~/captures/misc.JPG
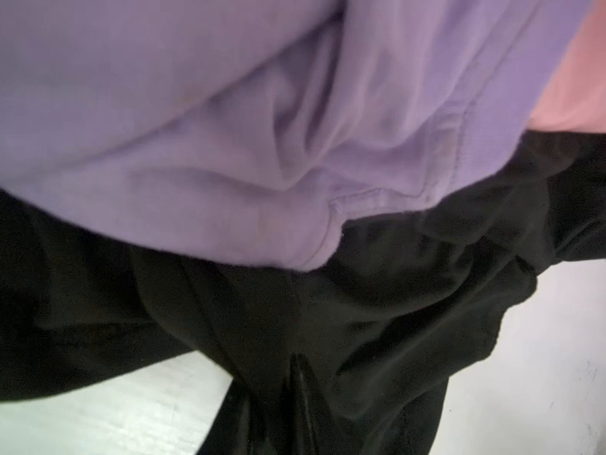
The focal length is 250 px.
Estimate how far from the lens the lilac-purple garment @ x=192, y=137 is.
0.044 meters.
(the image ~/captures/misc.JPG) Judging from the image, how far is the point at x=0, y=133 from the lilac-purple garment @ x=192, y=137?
0.028 meters.
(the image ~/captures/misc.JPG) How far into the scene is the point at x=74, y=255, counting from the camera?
0.060 meters.
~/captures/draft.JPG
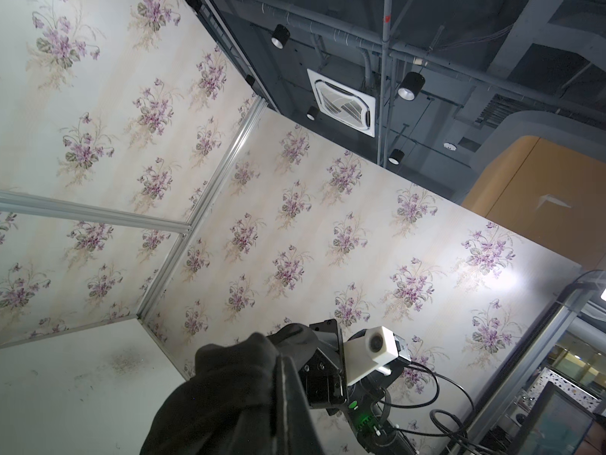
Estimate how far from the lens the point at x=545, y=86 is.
2.100 meters.
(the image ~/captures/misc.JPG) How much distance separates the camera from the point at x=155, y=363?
0.086 meters.
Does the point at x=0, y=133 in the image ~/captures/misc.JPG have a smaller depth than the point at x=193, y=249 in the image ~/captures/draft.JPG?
Yes.
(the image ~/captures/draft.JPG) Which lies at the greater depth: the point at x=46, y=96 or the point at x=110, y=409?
The point at x=110, y=409.
